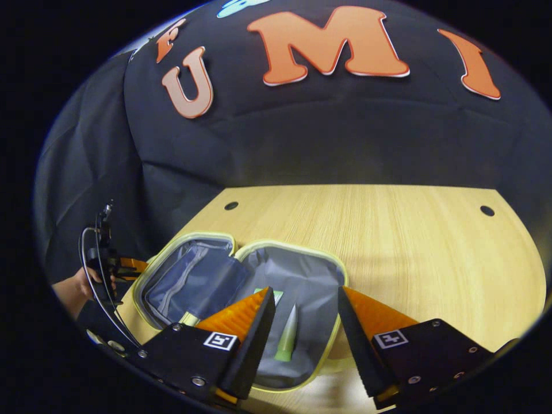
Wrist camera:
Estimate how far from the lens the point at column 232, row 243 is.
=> From the lens, the point at column 232, row 243 is about 367 mm away.
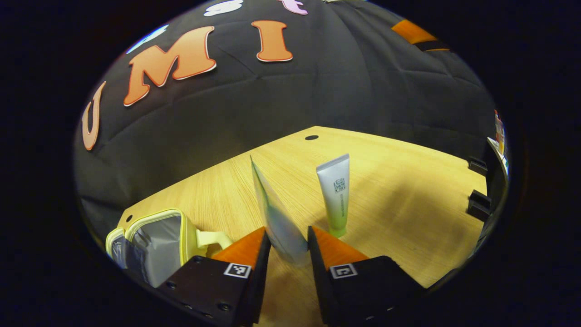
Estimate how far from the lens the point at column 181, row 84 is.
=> From the lens, the point at column 181, row 84 is about 123 mm away.
